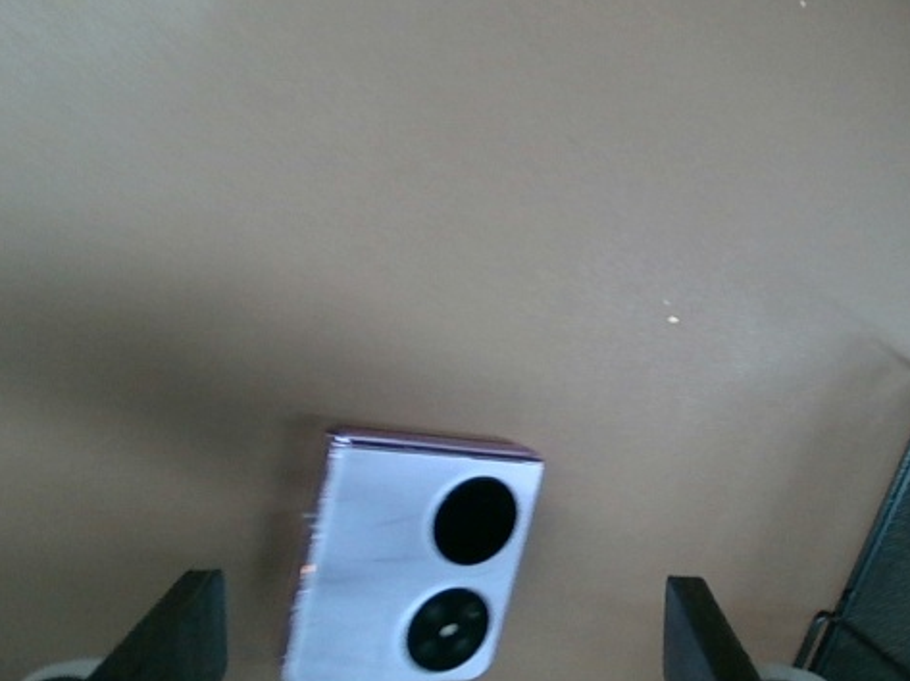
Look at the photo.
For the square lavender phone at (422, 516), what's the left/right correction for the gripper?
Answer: Left: 0.013 m
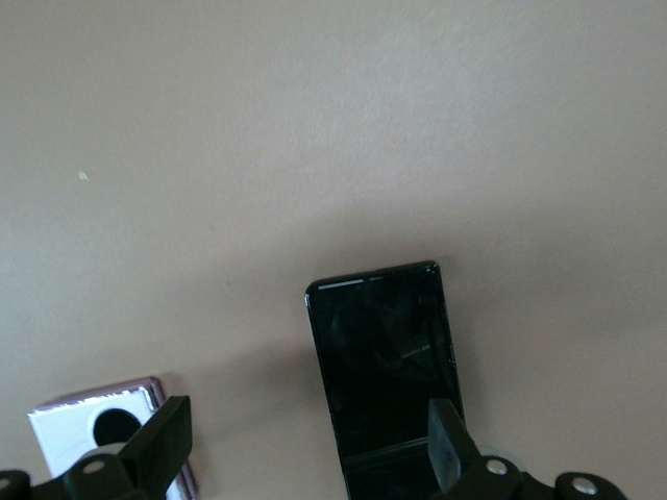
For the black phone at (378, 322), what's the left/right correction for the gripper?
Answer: Right: 0.032 m
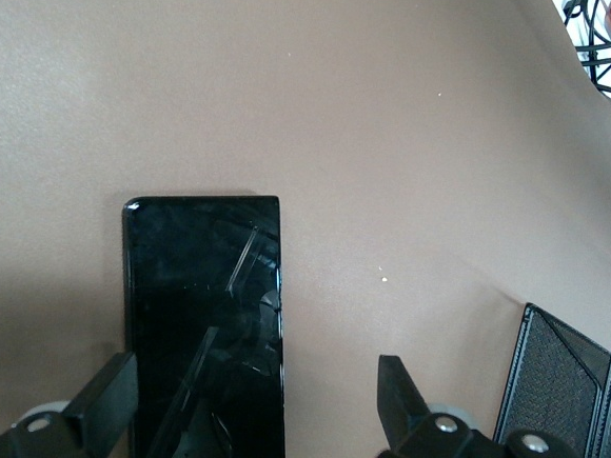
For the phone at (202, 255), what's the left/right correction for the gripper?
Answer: Left: 0.026 m
